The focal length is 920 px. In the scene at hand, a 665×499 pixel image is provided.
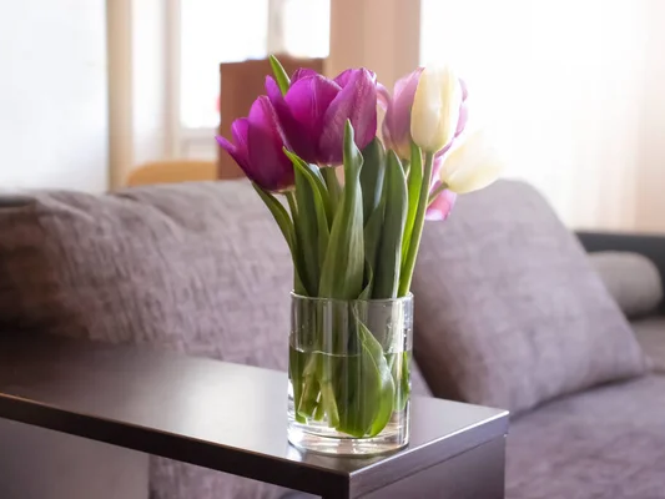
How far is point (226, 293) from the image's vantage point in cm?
114

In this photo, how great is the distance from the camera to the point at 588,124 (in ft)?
9.34

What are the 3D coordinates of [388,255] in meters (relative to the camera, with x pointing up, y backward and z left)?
(0.00, -0.67, -0.04)

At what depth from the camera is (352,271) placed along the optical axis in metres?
0.65

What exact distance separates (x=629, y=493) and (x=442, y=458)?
0.49 m

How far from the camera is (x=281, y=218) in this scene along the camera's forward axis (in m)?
0.71

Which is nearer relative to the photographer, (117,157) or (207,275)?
(207,275)

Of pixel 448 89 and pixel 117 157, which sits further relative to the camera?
pixel 117 157

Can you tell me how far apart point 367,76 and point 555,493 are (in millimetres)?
665

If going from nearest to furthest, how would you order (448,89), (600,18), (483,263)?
1. (448,89)
2. (483,263)
3. (600,18)

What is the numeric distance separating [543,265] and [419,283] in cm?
32

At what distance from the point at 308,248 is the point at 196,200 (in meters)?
0.59

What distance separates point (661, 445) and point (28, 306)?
866 mm

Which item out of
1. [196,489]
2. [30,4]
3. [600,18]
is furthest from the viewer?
[30,4]

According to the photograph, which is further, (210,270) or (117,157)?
(117,157)

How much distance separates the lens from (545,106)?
2.84m

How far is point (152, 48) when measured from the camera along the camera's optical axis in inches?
194

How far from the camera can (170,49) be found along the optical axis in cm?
498

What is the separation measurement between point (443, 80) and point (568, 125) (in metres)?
2.31

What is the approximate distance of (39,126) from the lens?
4.45 meters

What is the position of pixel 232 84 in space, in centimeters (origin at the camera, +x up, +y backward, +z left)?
(35, -192, 21)

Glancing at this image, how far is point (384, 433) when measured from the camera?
2.20 feet

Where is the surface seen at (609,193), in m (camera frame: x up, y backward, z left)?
(0.17, -2.87, -0.86)
